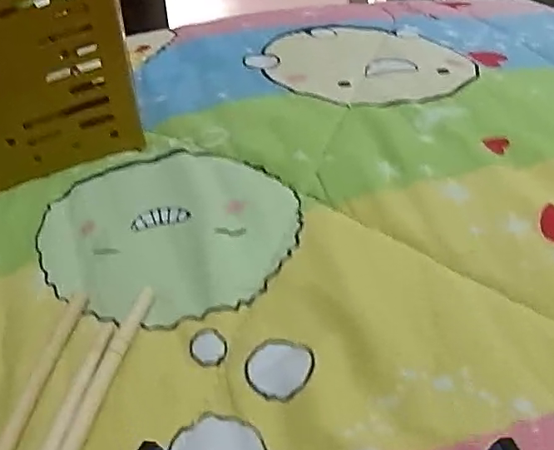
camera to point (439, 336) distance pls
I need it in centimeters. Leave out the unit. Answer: 15.2
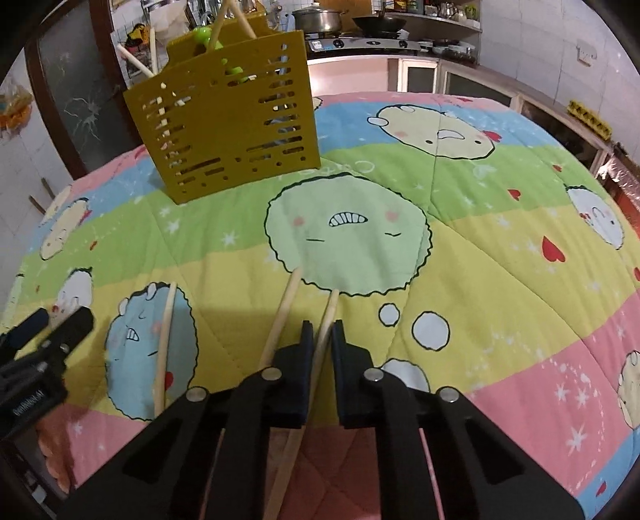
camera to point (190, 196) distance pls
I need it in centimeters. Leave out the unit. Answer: 21.0
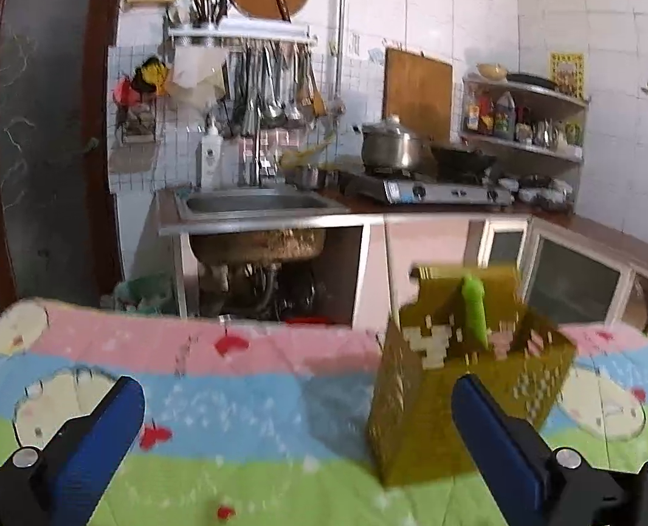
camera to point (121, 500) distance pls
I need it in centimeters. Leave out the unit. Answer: 21.2
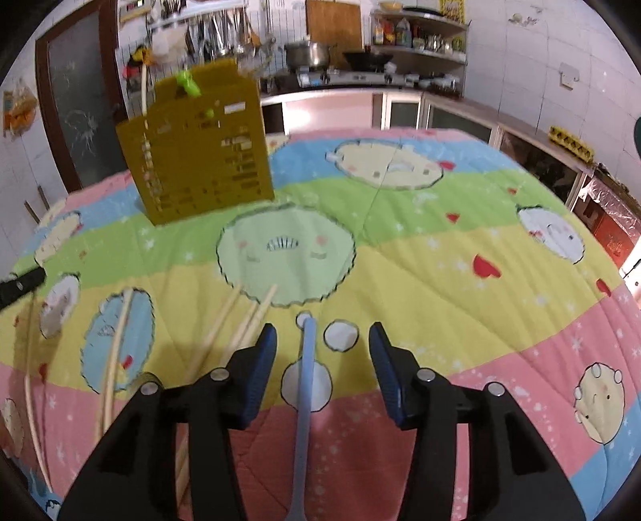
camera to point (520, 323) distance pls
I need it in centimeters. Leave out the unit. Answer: 13.1
